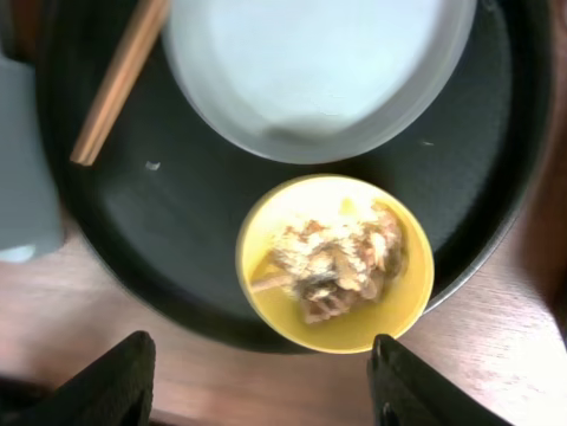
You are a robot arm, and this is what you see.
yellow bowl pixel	column 403, row 301
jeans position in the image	no jeans in view
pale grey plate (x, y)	column 321, row 71
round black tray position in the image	column 121, row 237
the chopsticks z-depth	295 mm
